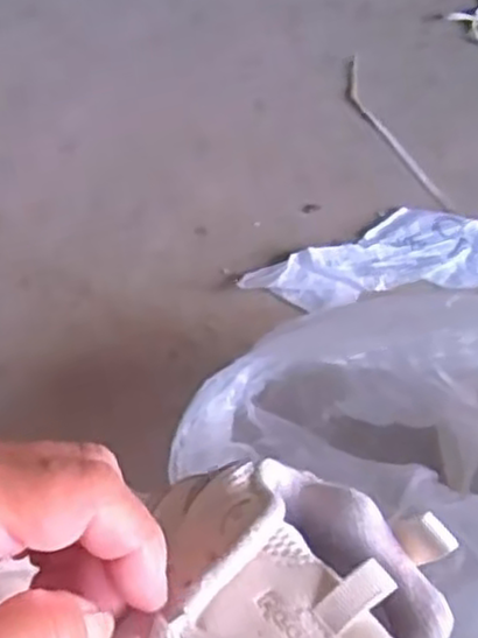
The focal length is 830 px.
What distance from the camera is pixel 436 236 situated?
35.64 inches

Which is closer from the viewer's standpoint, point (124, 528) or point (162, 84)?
point (124, 528)

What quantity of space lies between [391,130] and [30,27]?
589 mm

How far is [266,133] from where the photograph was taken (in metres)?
1.04

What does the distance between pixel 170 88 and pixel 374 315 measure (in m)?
0.61

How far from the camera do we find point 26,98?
1152mm

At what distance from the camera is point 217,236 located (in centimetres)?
94.0

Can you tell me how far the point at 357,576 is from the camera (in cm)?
25.2

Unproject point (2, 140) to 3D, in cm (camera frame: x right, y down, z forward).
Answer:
(-31.6, -23.9, 109.8)

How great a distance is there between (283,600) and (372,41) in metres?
1.02

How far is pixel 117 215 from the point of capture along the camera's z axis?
38.66 inches

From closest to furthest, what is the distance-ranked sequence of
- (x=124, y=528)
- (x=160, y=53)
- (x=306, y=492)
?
(x=124, y=528) < (x=306, y=492) < (x=160, y=53)

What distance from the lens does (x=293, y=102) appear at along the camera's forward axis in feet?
3.52

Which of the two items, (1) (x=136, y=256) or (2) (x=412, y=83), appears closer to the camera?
(1) (x=136, y=256)

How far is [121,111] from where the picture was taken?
1.11 m

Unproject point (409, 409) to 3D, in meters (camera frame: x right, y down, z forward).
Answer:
(0.131, 0.069, 0.650)

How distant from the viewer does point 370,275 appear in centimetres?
87.5

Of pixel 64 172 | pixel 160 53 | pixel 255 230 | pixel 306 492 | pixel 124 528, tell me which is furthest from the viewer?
pixel 160 53

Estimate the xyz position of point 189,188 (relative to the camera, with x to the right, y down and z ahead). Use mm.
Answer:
(-59, -157, 992)

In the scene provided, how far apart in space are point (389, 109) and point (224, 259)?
0.34m

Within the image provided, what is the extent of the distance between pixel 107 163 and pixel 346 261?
34.6 cm

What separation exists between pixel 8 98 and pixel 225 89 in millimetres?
310

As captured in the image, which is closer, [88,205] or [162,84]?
[88,205]
